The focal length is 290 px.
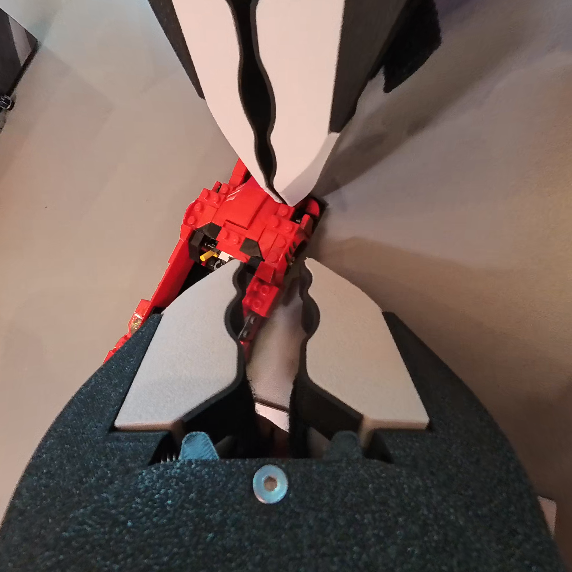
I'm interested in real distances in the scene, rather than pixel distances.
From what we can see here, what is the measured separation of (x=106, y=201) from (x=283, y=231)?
169 millimetres

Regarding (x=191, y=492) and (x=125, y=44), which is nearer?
(x=191, y=492)

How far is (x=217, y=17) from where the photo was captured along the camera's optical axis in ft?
0.282

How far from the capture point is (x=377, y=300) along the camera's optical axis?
0.146 metres

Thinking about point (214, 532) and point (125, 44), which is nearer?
point (214, 532)

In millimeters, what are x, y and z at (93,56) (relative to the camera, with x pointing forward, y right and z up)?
(263, -185, 219)

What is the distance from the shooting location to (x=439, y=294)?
0.138 m

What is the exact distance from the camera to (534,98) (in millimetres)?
138

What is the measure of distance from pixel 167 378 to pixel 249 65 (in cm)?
10.3

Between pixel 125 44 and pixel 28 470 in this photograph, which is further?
pixel 125 44

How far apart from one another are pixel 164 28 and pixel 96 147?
186mm

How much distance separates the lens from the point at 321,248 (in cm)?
16.0

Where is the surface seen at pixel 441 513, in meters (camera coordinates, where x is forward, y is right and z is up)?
(0.048, 0.024, -0.036)

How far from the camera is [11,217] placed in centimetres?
26.4

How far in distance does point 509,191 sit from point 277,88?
4.48 inches

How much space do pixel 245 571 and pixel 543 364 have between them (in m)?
0.135

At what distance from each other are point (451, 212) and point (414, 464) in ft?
0.400

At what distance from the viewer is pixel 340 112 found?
0.290ft

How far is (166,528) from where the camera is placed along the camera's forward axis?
0.044 meters

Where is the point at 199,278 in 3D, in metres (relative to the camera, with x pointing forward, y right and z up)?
(0.173, -0.053, 0.005)

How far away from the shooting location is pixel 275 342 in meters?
0.159
